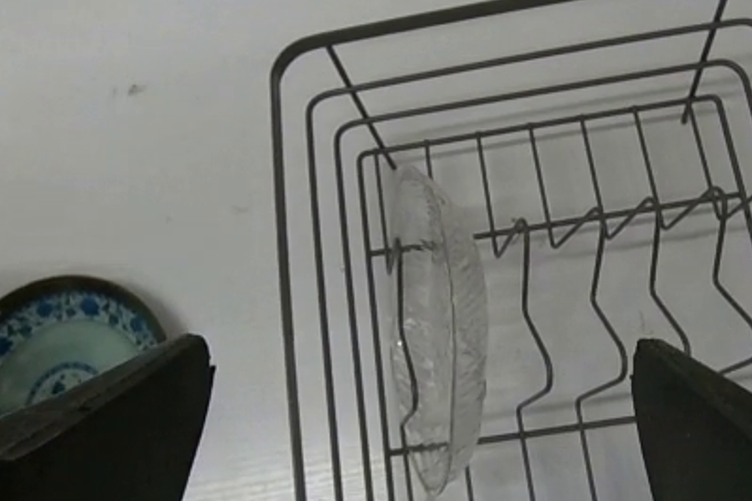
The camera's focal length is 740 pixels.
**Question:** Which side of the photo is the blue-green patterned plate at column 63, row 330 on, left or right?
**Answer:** left

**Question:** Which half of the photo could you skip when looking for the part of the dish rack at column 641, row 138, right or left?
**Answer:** left

